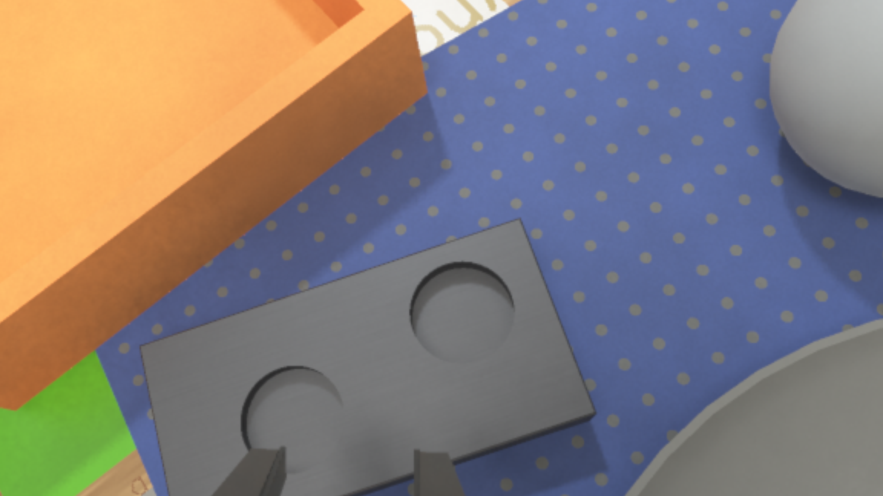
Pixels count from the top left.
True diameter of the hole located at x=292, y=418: 24mm
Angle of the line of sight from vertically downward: 19 deg
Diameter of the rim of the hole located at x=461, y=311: 24mm
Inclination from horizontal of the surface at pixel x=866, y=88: 50 deg
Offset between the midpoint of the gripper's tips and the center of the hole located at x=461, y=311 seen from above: 39mm
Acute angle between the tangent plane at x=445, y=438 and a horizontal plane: 0 deg
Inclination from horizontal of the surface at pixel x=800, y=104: 80 deg
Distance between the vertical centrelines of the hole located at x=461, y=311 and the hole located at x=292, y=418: 45mm
